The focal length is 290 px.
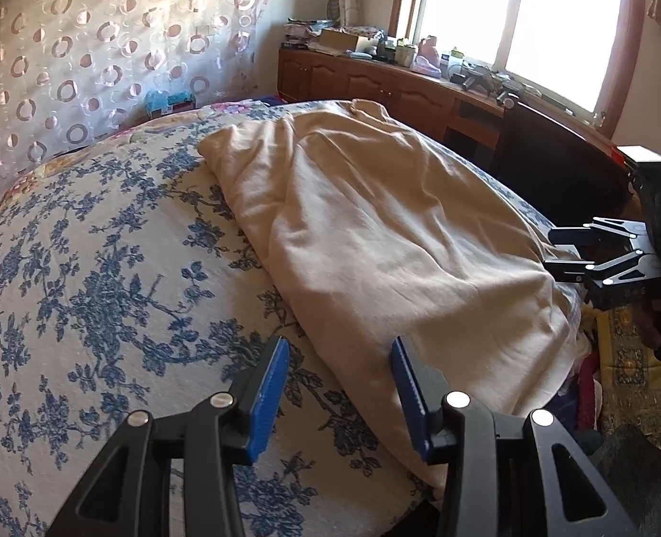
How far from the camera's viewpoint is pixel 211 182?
25.5 cm

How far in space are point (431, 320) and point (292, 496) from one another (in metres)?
0.107

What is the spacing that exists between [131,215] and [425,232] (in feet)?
0.800

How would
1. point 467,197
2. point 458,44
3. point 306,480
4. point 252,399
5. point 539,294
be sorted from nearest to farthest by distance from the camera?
point 252,399 → point 306,480 → point 539,294 → point 467,197 → point 458,44

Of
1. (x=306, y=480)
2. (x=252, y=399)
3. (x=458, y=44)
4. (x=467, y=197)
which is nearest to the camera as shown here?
(x=252, y=399)

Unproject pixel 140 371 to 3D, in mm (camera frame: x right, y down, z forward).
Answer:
(-105, 57, 130)

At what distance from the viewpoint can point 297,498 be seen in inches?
3.98

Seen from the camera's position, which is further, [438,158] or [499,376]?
[438,158]

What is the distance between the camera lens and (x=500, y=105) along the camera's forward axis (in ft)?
3.293

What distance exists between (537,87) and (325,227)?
68.68 inches

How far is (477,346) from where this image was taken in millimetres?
138

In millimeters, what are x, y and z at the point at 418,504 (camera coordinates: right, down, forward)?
(40, 112, 101)

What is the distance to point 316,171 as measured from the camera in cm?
22.3

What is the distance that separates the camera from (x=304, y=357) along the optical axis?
0.152 meters

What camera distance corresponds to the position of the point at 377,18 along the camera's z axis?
147.8cm

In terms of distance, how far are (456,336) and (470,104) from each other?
4.378 ft

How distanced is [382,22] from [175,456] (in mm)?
2288

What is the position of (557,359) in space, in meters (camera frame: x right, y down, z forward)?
(0.152, 0.061, 0.146)

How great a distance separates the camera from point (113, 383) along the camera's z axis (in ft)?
0.398

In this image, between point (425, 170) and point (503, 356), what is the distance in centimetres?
15.6

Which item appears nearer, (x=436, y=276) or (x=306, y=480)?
(x=306, y=480)

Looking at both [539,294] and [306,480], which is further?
[539,294]

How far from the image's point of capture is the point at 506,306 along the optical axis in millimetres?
153
